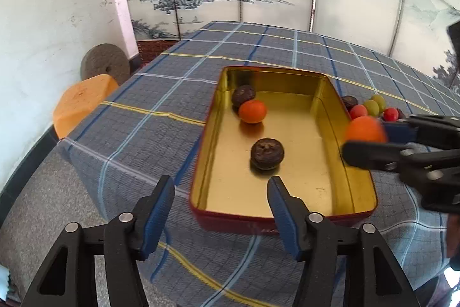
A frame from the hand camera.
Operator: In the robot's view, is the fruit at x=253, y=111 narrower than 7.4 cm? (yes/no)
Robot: yes
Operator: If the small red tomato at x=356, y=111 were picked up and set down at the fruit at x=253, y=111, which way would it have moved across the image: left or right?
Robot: left
